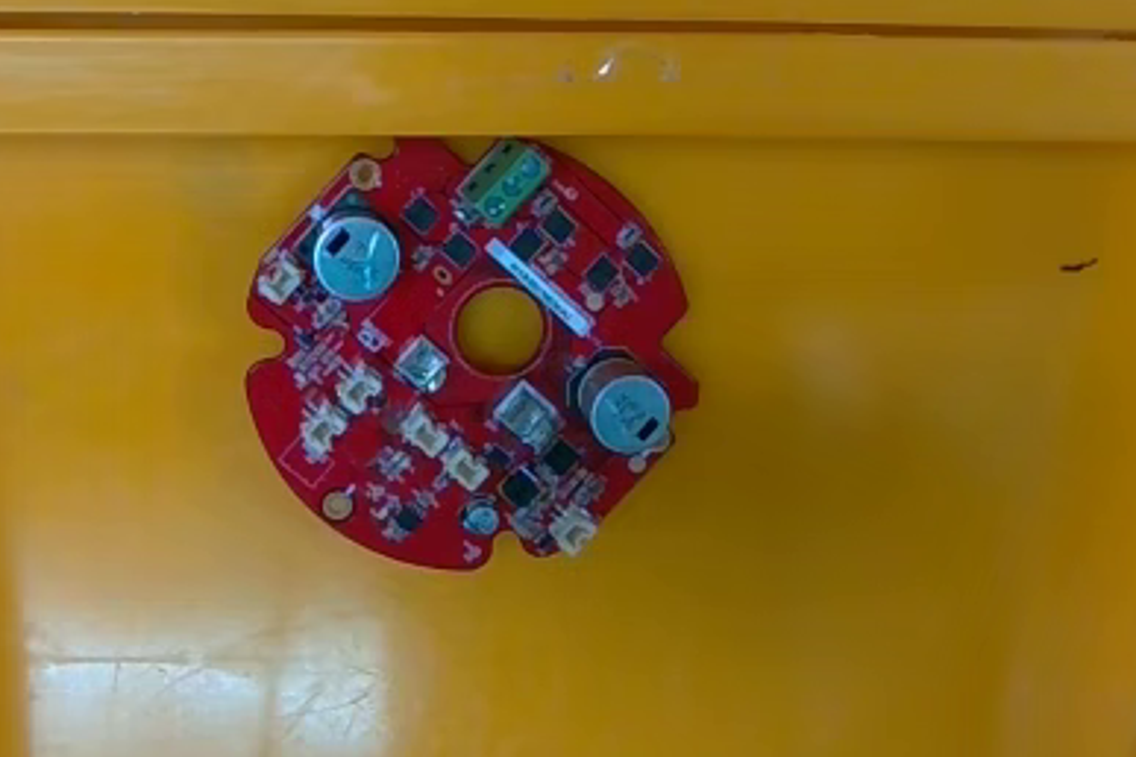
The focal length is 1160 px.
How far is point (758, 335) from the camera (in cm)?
25.0
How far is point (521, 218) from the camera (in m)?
0.23
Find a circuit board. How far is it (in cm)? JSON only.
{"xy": [374, 406], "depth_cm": 23.8}
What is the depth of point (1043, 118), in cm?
17.0
